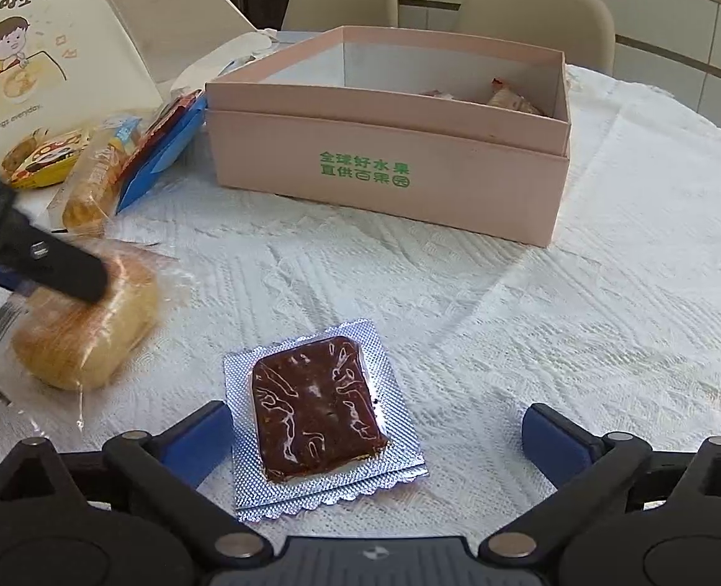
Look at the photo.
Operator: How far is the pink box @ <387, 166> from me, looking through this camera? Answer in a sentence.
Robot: The image puts the pink box @ <387, 166> at a depth of 22.7 centimeters.
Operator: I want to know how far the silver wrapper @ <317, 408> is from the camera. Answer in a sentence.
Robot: The distance from the camera to the silver wrapper @ <317, 408> comes out to 14.9 centimeters.
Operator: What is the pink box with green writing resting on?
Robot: A white tablecloth
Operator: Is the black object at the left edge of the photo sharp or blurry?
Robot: The black object at the left edge looks blurry.
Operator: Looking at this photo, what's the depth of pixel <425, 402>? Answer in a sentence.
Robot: From the viewpoint of this photo, pixel <425, 402> is 15.7 centimeters away.
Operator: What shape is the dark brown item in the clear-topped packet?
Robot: Roughly square
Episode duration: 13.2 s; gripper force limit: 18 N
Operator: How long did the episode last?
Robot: The episode lasted 13.2 s.
